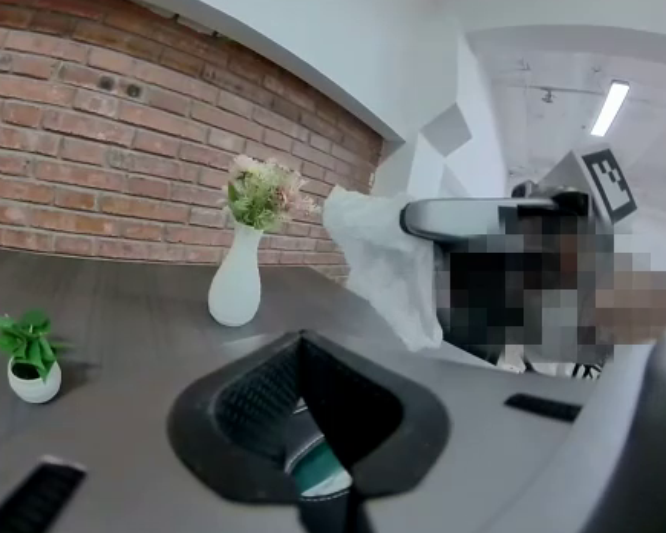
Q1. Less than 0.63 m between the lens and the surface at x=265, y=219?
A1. yep

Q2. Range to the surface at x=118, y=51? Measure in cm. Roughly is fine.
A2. approximately 25 cm

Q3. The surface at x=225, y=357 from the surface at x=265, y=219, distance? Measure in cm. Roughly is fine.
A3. approximately 24 cm

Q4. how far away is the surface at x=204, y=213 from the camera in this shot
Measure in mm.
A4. approximately 596 mm

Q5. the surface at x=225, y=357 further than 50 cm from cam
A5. nope

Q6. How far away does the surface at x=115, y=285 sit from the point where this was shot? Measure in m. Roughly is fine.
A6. approximately 0.37 m

